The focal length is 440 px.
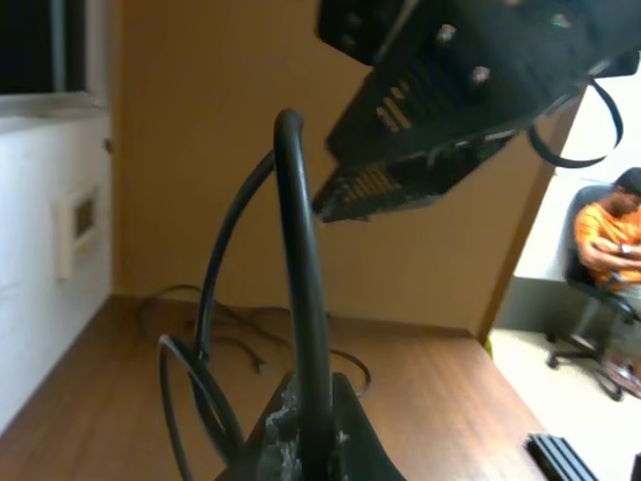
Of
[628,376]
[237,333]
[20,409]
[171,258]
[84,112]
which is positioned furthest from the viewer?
[628,376]

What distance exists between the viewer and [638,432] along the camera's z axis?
2.196 metres

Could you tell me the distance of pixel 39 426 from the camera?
557mm

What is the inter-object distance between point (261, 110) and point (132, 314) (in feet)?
1.512

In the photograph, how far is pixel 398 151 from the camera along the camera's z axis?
174mm

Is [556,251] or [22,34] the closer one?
[22,34]

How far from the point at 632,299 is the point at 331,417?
110.43 inches

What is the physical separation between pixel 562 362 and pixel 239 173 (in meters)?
2.696

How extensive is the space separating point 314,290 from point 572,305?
11.061 feet

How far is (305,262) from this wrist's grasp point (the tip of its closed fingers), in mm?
33

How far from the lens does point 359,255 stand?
923 millimetres

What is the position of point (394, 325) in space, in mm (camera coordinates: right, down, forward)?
(167, 191, 975)

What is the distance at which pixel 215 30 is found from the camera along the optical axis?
744 mm

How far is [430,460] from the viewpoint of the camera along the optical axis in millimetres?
615

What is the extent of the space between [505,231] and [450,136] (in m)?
0.829

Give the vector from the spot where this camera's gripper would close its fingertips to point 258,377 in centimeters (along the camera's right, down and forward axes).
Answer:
(-10.3, 19.5, 62.8)

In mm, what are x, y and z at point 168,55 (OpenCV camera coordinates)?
(-265, -324, 758)

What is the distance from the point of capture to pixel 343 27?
0.240m

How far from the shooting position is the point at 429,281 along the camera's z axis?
0.959 meters

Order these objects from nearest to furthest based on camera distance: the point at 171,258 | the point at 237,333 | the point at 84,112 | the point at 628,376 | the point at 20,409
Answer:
the point at 20,409 < the point at 84,112 < the point at 237,333 < the point at 171,258 < the point at 628,376

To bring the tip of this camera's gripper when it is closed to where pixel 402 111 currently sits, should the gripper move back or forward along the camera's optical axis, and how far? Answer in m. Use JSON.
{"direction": "forward", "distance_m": 0.080}

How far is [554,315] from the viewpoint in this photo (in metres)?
2.973

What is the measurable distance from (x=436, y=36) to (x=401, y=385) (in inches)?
27.47

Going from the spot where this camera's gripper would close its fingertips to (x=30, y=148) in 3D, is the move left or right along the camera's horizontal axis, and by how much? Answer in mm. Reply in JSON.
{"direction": "left", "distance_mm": 351}

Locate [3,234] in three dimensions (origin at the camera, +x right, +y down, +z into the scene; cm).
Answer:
(-35.8, -0.7, 48.8)

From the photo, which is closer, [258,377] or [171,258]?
[258,377]
